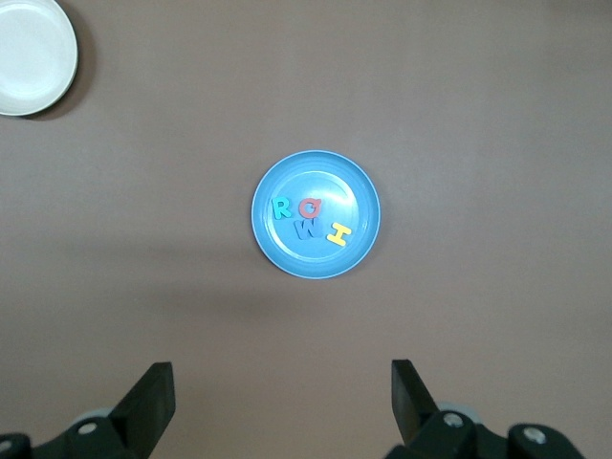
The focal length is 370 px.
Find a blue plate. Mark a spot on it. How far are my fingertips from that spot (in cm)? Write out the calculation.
Where the fingertips would meet: at (283, 365), depth ~ 16.4 cm
Blue plate: at (288, 252), depth ~ 58.6 cm
Forward = object depth - fingertip depth = 58.6 - 16.4 = 42.2 cm
Right of the fingertips ~ -2.0 cm
Down from the fingertips ~ -2.5 cm
Distance = sqrt(forward**2 + right**2 + down**2) = sqrt(42.2**2 + (-2.0)**2 + (-2.5)**2) = 42.3 cm
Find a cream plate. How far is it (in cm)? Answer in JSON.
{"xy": [29, 57], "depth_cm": 57.8}
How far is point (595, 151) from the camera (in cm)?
57.7
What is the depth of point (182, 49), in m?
0.579
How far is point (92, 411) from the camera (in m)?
0.618
